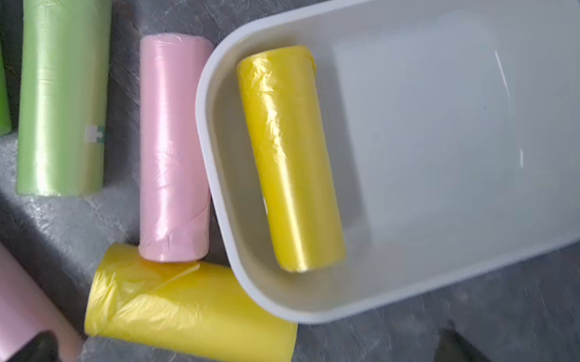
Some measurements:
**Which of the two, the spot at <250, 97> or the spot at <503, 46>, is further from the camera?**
the spot at <503, 46>

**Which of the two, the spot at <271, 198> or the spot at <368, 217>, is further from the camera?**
the spot at <368, 217>

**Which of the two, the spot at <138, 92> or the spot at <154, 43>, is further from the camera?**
the spot at <138, 92>

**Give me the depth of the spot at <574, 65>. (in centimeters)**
about 25.4 cm

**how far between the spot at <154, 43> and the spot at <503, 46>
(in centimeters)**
about 25.2 cm

